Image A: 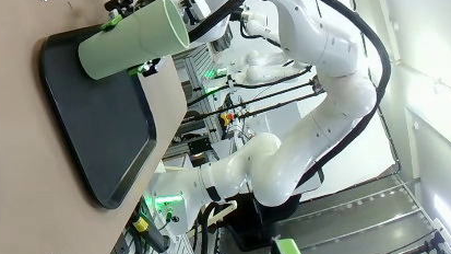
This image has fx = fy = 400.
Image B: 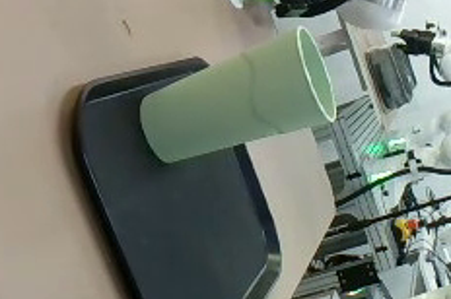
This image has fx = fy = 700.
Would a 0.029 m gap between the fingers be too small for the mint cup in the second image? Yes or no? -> Yes.
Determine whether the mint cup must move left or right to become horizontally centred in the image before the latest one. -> Right.
